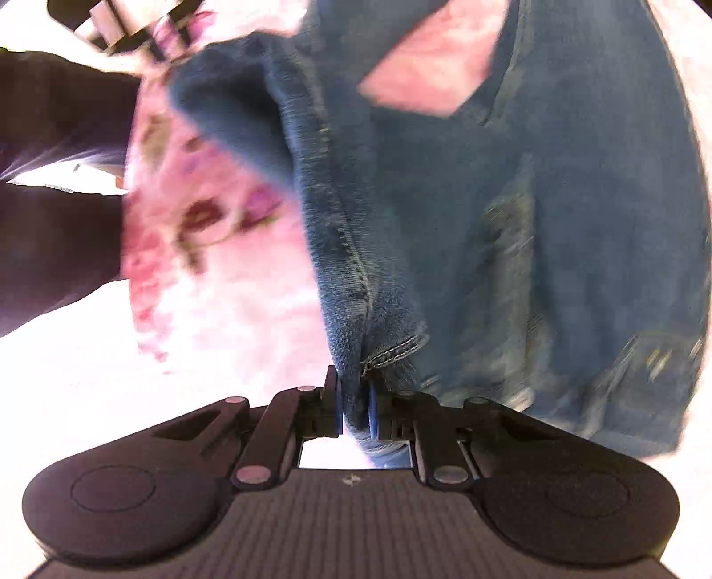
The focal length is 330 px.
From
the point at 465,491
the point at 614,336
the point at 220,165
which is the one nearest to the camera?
the point at 465,491

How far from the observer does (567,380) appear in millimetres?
203

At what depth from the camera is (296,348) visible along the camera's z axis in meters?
0.246

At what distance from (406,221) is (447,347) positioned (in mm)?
83

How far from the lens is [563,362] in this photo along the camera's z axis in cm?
20.3

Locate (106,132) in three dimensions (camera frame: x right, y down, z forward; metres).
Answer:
(-0.305, -0.210, 0.278)

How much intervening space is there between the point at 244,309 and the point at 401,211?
141mm

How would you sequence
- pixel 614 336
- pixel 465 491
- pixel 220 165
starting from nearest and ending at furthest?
pixel 465 491 < pixel 614 336 < pixel 220 165

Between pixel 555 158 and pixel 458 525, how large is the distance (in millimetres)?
235

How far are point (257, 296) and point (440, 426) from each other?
0.201m

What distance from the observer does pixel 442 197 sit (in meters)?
0.201

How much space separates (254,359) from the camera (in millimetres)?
255

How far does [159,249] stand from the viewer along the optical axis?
26.8 centimetres

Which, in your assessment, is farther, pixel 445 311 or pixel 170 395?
pixel 170 395

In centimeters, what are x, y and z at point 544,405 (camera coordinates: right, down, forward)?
(13.6, 7.3, 20.8)

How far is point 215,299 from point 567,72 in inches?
13.38

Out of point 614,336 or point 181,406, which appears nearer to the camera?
point 614,336

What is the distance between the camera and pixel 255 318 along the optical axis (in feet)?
0.822

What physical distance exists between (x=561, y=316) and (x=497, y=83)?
17.8 cm

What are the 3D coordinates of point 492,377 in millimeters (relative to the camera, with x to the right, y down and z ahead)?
(90, 48, 206)

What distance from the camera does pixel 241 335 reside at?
254mm

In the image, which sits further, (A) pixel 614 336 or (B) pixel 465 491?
(A) pixel 614 336

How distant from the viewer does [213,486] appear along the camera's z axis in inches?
2.06
